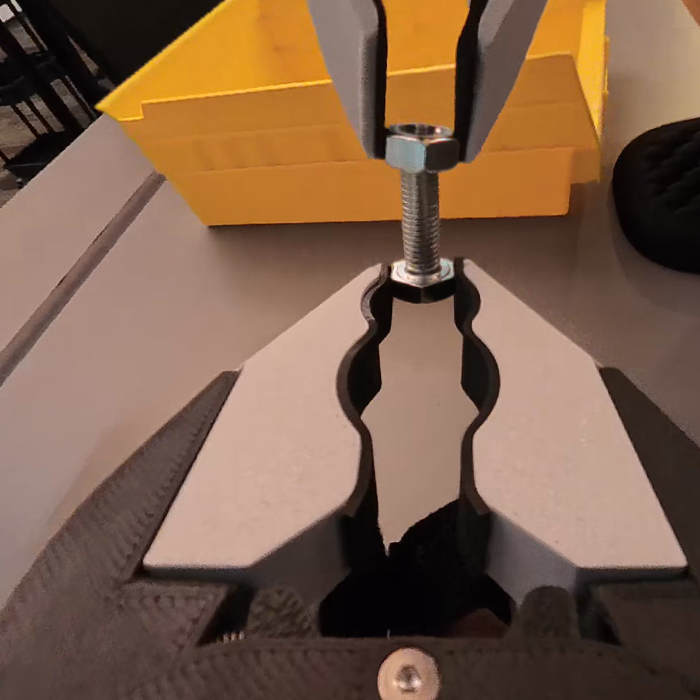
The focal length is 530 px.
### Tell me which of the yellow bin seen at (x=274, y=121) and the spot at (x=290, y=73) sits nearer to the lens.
It looks like the yellow bin seen at (x=274, y=121) is nearer.

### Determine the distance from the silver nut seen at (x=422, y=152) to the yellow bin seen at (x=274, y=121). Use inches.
I get 8.4 inches.

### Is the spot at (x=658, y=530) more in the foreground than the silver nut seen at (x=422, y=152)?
yep

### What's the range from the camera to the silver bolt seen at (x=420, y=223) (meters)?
About 0.129 meters.

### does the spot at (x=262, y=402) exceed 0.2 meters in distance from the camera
nope

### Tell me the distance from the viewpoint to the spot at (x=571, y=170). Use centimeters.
Roughly 26.4 centimeters from the viewpoint.

